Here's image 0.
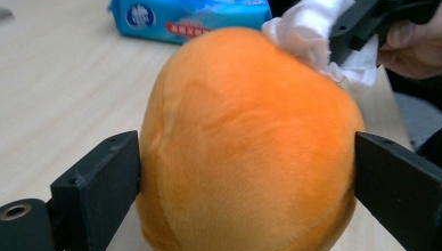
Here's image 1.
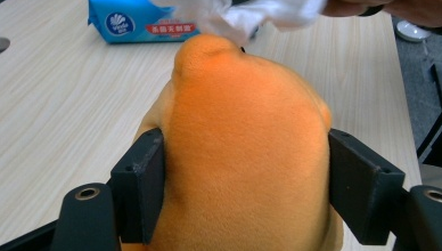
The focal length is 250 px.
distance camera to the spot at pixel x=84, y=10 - 15.0 inches
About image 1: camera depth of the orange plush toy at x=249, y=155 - 3.3 inches
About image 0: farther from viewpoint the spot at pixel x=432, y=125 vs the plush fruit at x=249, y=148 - the spot at pixel x=432, y=125
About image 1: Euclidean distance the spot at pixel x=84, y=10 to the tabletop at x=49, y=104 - 7.6 inches
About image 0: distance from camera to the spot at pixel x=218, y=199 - 3.2 inches
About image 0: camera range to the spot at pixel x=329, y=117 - 3.4 inches
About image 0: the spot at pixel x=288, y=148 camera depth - 3.4 inches
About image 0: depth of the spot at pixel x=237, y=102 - 3.5 inches
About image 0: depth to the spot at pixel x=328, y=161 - 3.3 inches
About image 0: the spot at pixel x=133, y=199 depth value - 3.4 inches
